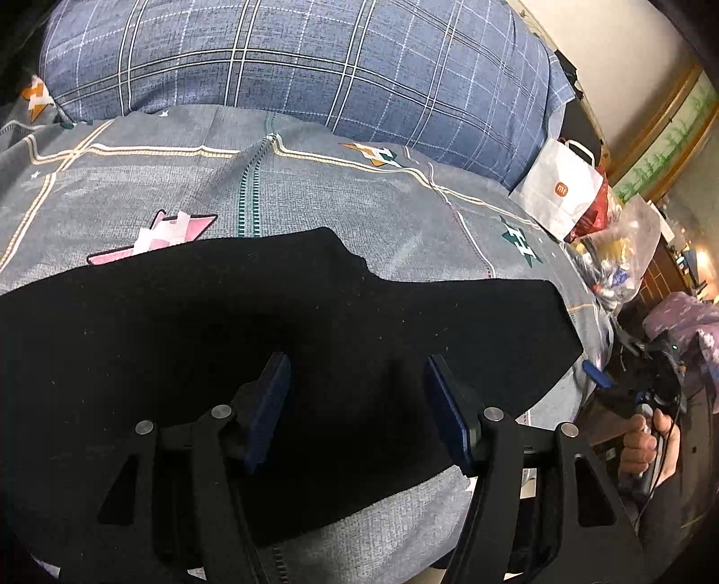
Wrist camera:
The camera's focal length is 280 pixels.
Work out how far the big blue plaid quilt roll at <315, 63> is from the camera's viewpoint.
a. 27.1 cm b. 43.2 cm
a
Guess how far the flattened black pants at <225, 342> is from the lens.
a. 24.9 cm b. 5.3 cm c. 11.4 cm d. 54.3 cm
c
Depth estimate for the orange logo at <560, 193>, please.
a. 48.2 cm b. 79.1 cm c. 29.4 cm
a
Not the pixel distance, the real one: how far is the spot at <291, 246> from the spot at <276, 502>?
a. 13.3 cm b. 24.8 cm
a
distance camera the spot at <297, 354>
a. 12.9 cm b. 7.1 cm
a
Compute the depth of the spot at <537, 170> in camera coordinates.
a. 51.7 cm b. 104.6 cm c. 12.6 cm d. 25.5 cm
a
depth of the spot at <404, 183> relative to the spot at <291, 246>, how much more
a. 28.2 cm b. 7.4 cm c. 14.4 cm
c
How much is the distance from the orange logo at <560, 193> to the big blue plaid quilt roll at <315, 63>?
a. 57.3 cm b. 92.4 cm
a
